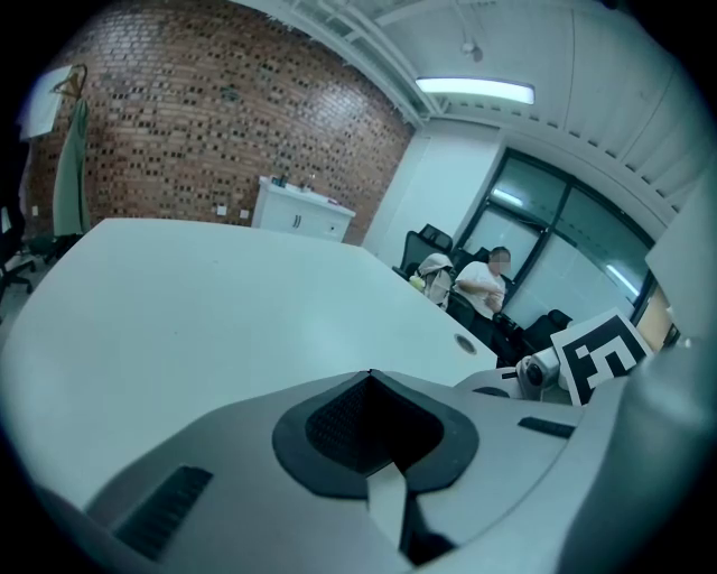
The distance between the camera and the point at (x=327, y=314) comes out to 10 inches.
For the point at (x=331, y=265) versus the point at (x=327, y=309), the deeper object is the point at (x=331, y=265).
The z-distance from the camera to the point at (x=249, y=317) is 7 inches.
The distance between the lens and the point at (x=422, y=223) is 84 inches.
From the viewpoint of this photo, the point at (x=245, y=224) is 62 inches away.
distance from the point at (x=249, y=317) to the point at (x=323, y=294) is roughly 5 inches
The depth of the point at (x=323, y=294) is 11 inches.
